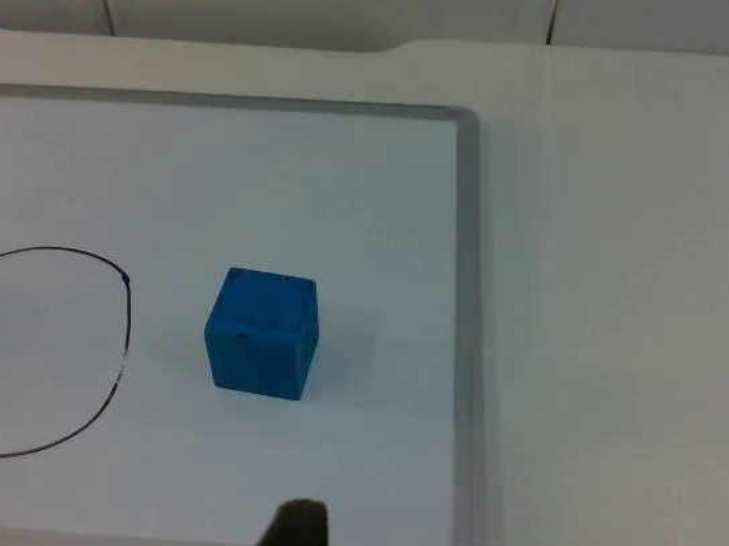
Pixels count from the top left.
In a mirrored copy of this image, which would be further left, the blue cube at (262, 331) or the circle at (34, 321)?
=> the blue cube
If a spotlight sweeping sideways lit the blue cube at (262, 331) first and then the circle at (34, 321), which way was it moving, right or left?
=> left
